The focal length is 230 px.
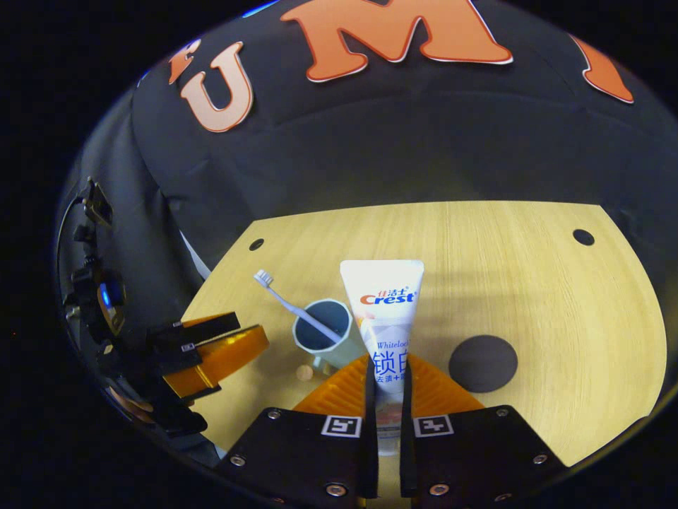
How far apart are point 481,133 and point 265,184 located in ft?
1.940

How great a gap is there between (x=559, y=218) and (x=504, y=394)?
1.402 feet

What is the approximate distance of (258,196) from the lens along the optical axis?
0.702 m

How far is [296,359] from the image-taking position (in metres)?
0.314

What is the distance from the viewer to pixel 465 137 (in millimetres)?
323

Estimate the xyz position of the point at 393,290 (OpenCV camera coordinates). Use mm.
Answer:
(27, 20, 110)

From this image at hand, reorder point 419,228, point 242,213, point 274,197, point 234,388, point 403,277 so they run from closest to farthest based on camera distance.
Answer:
point 403,277 < point 234,388 < point 419,228 < point 274,197 < point 242,213

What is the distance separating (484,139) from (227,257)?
2.632ft

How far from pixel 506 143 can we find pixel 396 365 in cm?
45.4

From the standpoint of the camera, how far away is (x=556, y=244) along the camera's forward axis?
10.90 inches

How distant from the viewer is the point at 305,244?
570 millimetres

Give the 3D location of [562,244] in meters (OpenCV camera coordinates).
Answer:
(0.418, -0.027, 0.270)

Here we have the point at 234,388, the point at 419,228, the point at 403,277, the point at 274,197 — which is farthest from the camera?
the point at 274,197

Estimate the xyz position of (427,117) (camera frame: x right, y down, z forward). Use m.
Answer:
(0.147, -0.292, 0.323)

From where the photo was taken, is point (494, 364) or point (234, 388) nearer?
point (494, 364)

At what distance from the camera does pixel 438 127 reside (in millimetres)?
332

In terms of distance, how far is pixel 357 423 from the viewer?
0.064 m

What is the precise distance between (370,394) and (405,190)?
49.9 centimetres

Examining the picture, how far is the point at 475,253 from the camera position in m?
0.345

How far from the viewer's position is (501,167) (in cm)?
33.7

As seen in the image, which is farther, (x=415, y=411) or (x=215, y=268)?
(x=215, y=268)

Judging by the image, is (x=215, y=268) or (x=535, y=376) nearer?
(x=535, y=376)

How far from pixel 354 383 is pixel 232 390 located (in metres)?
0.353
